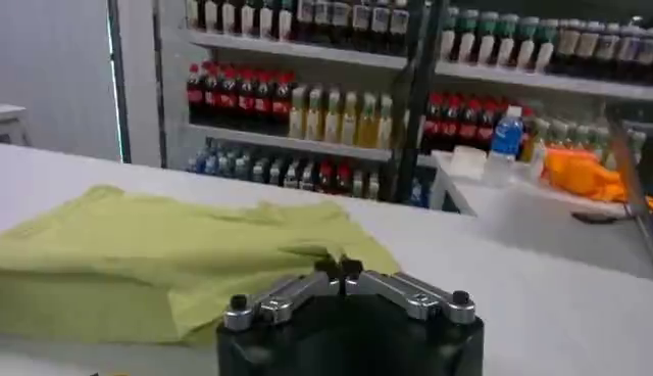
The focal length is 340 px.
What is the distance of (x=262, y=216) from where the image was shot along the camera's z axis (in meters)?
0.55

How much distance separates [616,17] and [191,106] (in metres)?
1.73

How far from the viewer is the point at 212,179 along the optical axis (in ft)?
2.26

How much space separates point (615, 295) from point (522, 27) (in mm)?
1115

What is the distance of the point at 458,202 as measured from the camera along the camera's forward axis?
81.4cm

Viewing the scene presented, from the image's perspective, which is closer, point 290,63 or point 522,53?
point 522,53

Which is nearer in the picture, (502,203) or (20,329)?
(20,329)

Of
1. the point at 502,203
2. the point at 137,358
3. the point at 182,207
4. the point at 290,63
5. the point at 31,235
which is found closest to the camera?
the point at 137,358

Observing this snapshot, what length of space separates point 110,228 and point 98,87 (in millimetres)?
1968

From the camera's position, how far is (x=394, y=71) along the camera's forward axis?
1.58 m

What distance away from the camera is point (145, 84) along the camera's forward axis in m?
1.95

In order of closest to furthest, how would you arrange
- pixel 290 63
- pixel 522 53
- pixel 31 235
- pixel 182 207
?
pixel 31 235, pixel 182 207, pixel 522 53, pixel 290 63

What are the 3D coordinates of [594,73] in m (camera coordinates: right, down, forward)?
(1.011, -0.464, 1.280)

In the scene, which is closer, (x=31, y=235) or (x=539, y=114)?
(x=31, y=235)

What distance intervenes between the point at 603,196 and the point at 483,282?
67.1 cm

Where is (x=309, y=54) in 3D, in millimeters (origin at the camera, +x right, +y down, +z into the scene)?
(-81, -541, 1307)

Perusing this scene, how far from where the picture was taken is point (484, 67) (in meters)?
1.26

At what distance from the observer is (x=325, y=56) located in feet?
4.28

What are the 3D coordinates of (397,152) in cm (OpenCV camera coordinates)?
(25.6, -15.9, 129.5)

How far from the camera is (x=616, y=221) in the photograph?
0.75 meters

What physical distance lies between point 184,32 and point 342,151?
76.6 centimetres

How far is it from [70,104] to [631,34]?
9.092 ft

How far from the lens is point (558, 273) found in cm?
50.6
